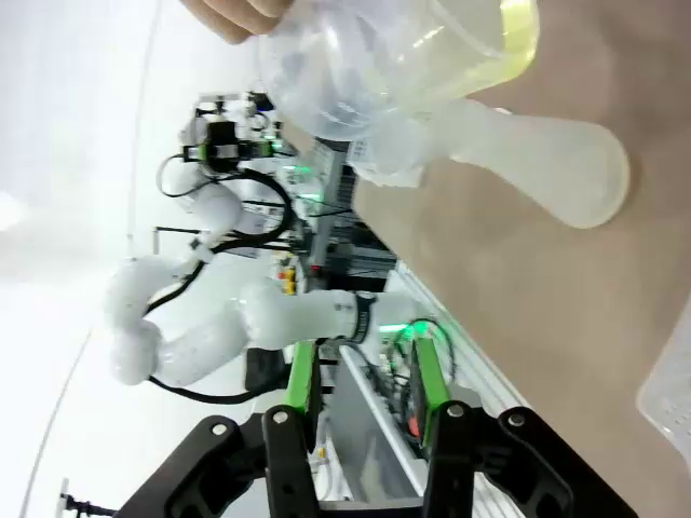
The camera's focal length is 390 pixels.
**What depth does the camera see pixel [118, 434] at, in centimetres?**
The depth is 227.9 cm.

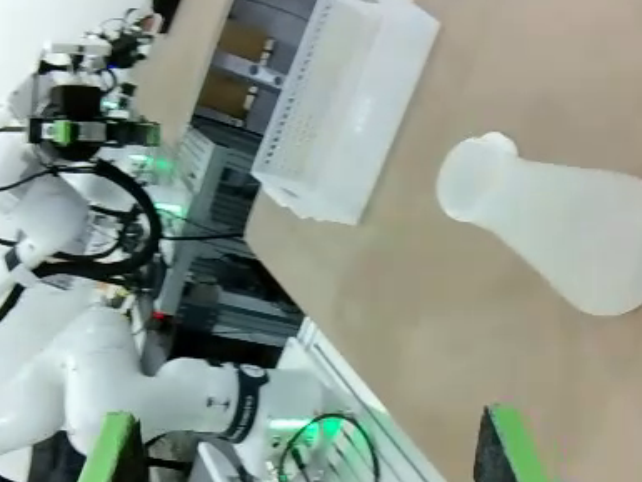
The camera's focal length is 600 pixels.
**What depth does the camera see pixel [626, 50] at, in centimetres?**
The depth is 43.8 cm.

